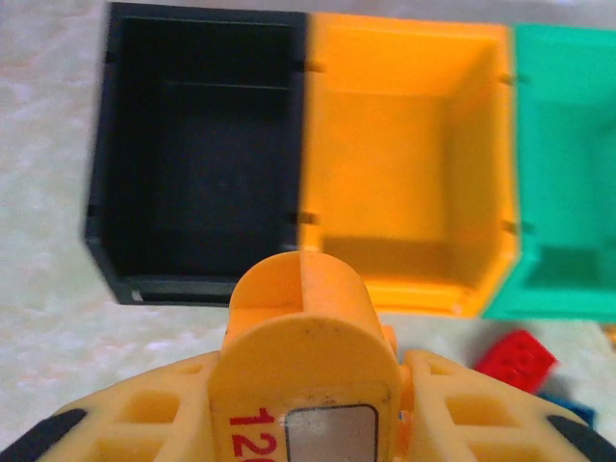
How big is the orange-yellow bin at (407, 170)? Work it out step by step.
Actual size ≈ 18.1 cm
Edges: (405, 312), (419, 21)
Size in pixels = sqrt((419 - 405)^2 + (312 - 21)^2) = 291 px
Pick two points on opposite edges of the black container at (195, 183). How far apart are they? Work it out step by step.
Actual size ≈ 11.6 cm
Edges: (94, 151), (300, 162)
Size in pixels = sqrt((300 - 94)^2 + (162 - 151)^2) = 206 px
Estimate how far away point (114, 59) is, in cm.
21.6
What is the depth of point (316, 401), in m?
0.065
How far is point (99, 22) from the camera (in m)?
0.300
